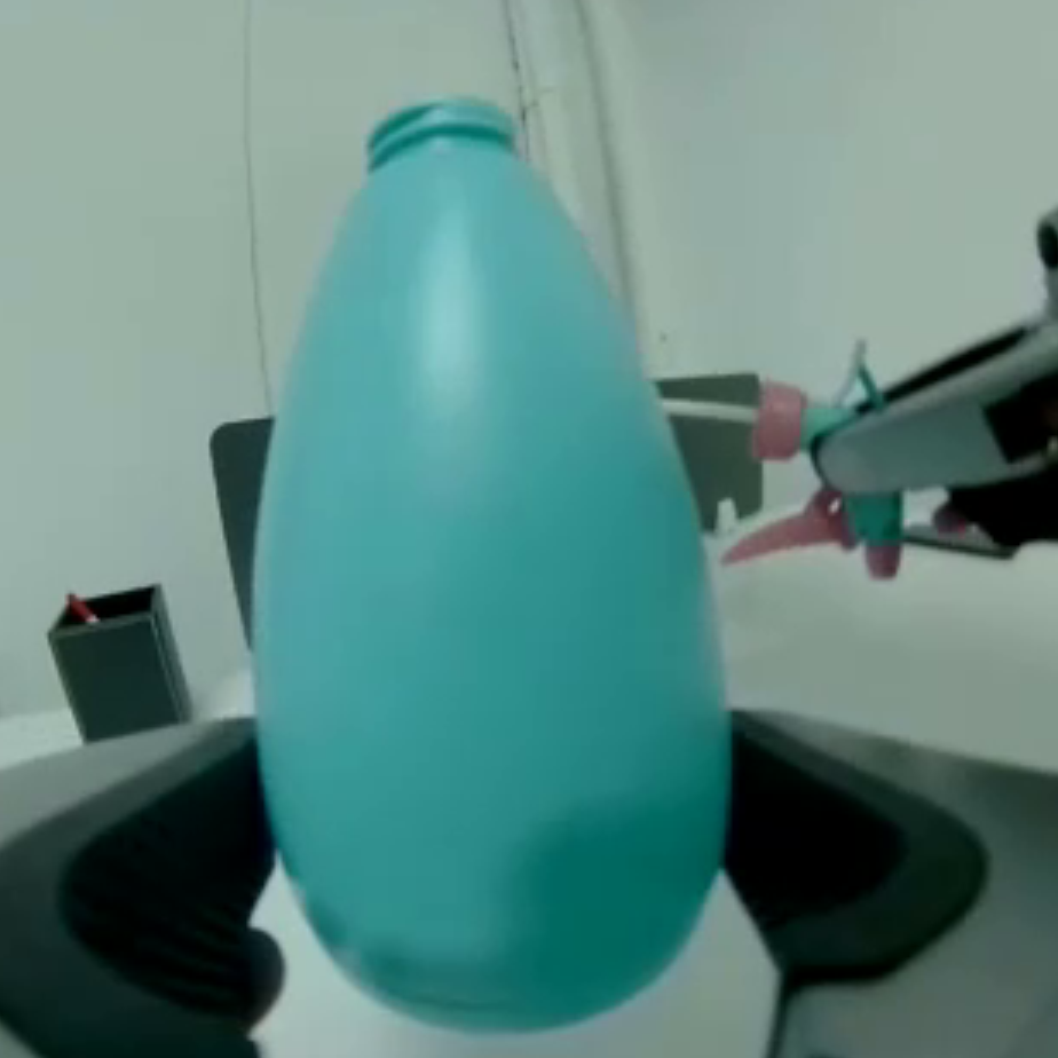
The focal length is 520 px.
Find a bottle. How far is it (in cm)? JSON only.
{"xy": [489, 661], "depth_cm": 5.1}
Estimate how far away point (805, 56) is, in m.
0.68
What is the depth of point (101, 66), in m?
0.53
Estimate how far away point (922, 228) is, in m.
0.62
